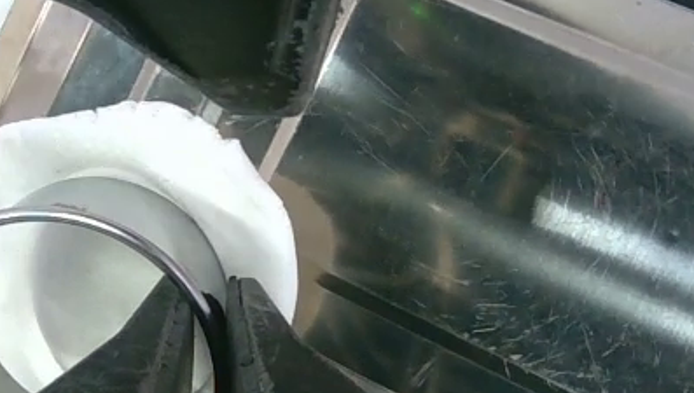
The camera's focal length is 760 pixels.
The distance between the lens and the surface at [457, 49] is 21.2 cm.
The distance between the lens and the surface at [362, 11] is 21.3 cm.
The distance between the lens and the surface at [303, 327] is 20.8 cm.
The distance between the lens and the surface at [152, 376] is 8.9 cm.
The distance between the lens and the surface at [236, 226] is 15.6 cm.
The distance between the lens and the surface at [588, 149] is 20.9 cm.
